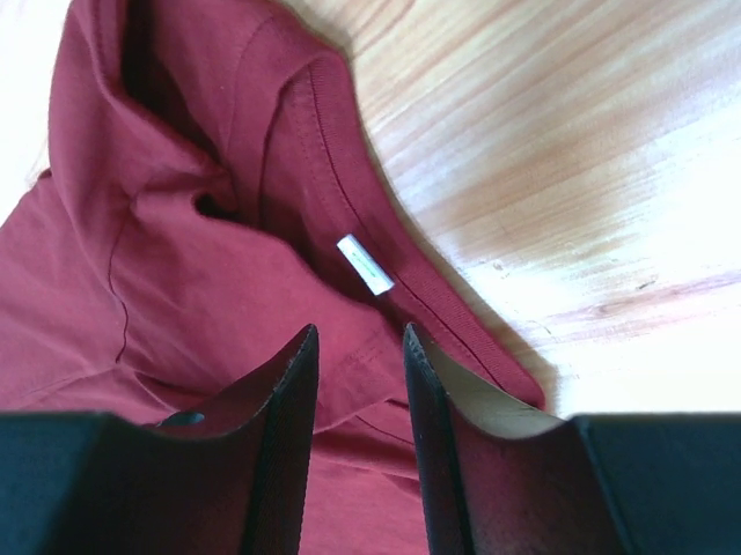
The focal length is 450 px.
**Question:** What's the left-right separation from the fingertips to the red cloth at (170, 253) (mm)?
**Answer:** 100 mm to the left

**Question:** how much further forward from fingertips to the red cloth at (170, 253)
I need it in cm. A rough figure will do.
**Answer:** Around 8 cm

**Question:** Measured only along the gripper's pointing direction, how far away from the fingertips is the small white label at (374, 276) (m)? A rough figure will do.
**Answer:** Around 0.03 m

